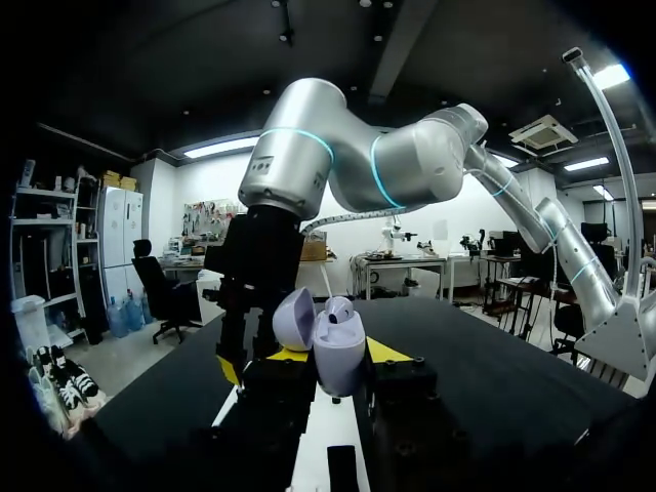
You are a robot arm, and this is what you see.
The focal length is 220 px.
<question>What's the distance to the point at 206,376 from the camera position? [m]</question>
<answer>approximately 0.25m</answer>
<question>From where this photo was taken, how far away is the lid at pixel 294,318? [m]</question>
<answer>approximately 0.10m</answer>
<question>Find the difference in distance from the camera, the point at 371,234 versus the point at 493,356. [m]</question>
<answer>approximately 2.83m</answer>
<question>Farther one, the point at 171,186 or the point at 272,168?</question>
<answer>the point at 171,186</answer>
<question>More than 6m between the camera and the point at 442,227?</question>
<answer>no</answer>
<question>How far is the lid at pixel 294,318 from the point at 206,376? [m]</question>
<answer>approximately 0.29m</answer>
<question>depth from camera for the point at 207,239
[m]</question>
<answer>approximately 2.91m</answer>
